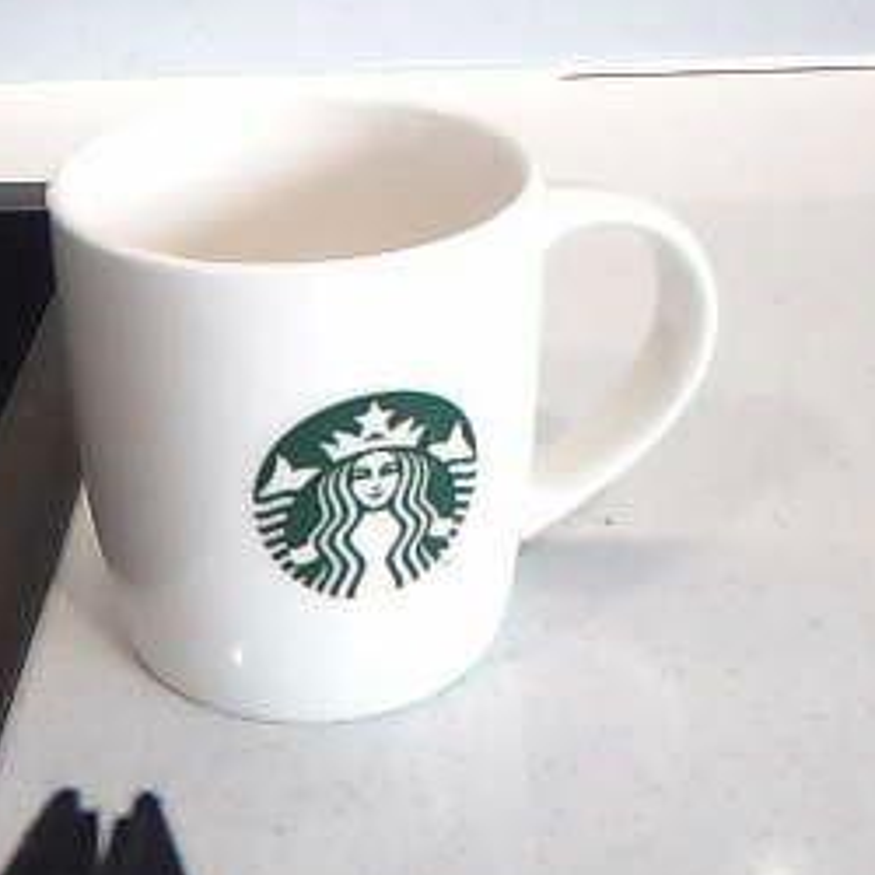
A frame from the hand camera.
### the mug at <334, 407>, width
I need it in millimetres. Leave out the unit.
120

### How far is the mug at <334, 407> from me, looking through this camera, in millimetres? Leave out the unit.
252

